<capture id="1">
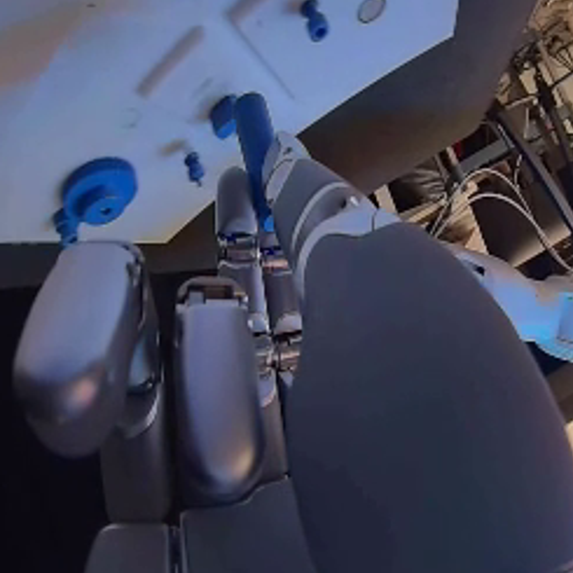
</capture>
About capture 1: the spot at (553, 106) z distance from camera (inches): 20.0
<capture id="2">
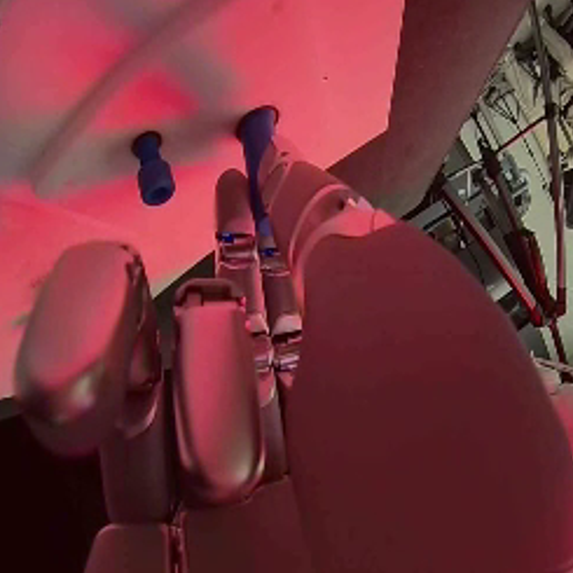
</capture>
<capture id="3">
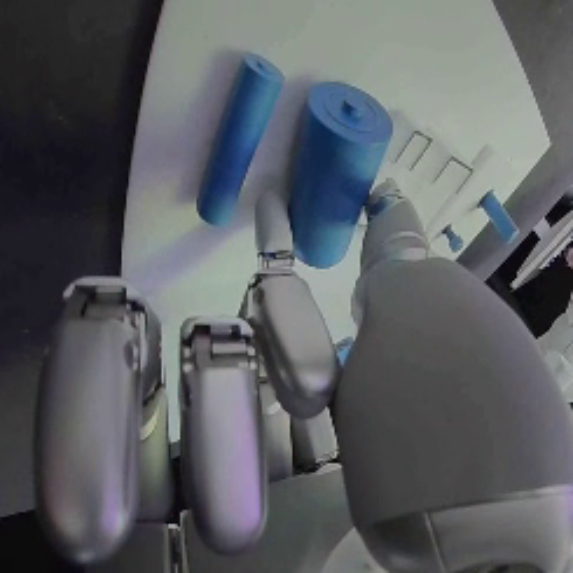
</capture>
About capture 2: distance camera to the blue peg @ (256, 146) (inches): 5.1
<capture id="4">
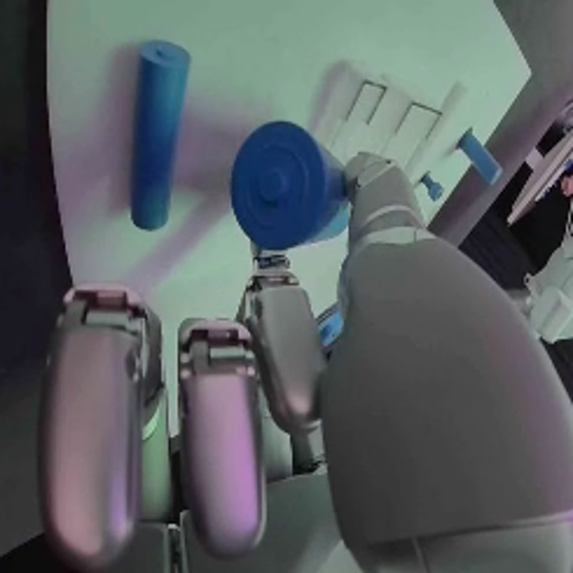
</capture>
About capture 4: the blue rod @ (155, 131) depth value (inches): 3.3
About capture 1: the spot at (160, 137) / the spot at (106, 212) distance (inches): 2.6
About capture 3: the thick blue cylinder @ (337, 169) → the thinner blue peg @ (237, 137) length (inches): 1.3
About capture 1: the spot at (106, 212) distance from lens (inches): 9.2
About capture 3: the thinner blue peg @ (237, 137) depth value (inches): 3.7
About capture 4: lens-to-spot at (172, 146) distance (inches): 3.6
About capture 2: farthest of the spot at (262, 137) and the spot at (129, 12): spot at (262, 137)
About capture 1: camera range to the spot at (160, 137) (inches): 8.7
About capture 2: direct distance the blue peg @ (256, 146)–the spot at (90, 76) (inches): 2.7
